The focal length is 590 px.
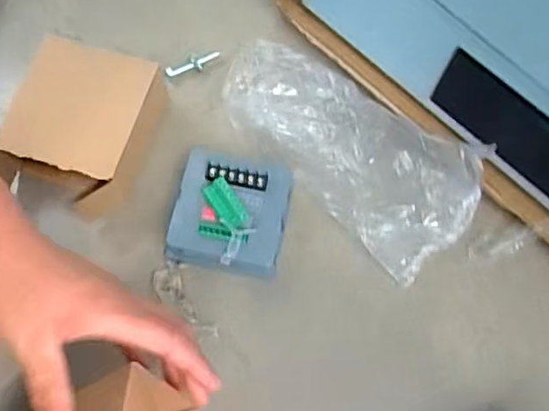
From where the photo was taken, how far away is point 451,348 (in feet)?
1.635

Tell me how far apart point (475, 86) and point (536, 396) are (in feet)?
0.838

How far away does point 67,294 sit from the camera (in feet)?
1.123

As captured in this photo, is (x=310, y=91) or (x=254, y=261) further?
(x=310, y=91)

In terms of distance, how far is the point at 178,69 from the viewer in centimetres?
57.4

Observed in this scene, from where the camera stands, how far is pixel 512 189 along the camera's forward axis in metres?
0.517

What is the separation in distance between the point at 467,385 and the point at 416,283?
92mm

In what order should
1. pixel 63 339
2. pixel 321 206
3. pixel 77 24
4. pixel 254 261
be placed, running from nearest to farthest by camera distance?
pixel 63 339, pixel 254 261, pixel 321 206, pixel 77 24

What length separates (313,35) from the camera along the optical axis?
1.896 ft

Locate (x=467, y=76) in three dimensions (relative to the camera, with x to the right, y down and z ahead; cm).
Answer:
(15.6, -10.4, 47.7)

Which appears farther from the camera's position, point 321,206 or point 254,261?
point 321,206

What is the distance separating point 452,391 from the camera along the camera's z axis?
0.486 metres

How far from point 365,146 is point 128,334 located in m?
0.280

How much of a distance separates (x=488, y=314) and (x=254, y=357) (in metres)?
0.203

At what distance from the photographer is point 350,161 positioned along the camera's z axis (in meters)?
0.531

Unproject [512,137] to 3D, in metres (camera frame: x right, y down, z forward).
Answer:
(0.197, -0.056, 0.489)

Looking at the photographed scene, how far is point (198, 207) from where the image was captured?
491mm

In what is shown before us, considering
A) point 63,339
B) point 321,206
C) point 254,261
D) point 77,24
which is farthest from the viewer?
point 77,24

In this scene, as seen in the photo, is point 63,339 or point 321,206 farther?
point 321,206

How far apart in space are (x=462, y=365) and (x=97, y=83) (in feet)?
1.285

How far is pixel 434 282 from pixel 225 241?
0.613 feet

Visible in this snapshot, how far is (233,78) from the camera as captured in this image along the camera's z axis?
1.747ft

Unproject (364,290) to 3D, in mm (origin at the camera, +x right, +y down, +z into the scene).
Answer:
(78, 74, 513)
